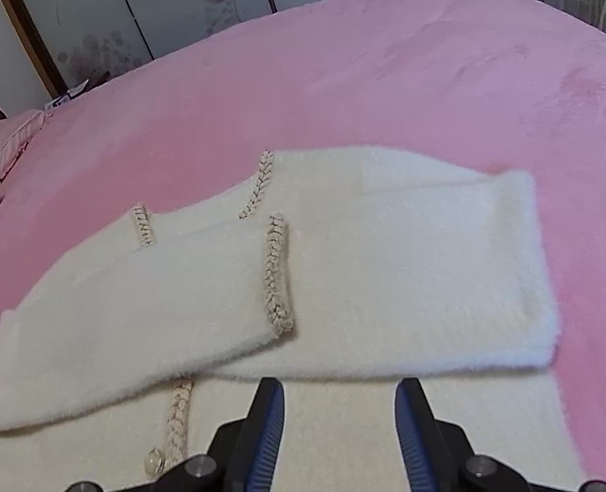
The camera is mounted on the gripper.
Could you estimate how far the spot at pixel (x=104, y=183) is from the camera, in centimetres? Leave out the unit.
64.4
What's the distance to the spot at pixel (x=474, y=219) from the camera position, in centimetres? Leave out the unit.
30.6
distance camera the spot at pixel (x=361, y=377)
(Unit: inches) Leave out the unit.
9.8
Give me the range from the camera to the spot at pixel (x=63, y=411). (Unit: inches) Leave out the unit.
11.8
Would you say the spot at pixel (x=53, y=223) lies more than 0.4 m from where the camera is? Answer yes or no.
Yes
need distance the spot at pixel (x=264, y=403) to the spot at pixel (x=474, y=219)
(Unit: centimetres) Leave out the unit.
25.9
